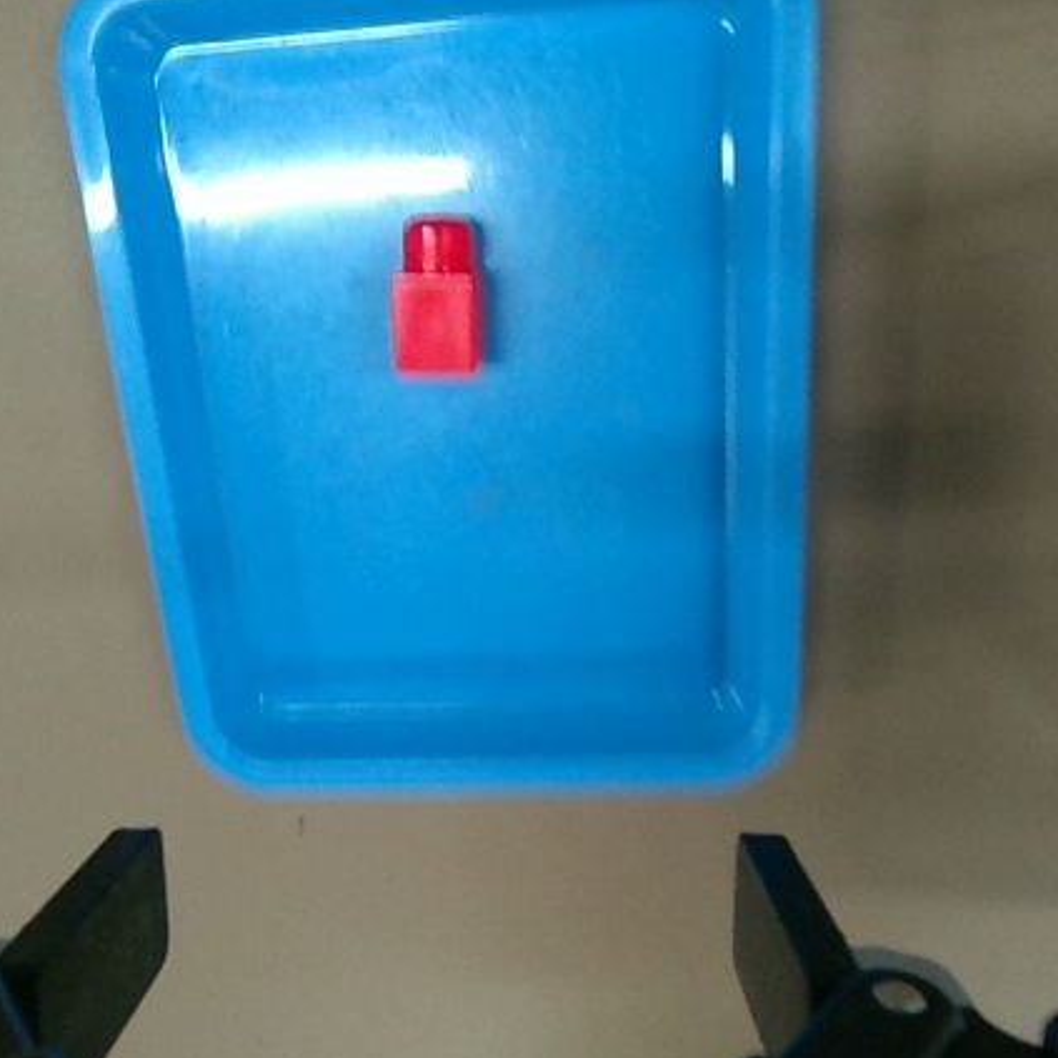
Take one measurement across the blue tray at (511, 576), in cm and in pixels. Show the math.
True size ≈ 26.2 cm
Edge pixels: (112, 357), (805, 348)
Apparent size = √((805 − 112)² + (357 − 348)²) = 693 px
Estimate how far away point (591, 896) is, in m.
0.47
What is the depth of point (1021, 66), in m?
0.34
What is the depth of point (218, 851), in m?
0.47
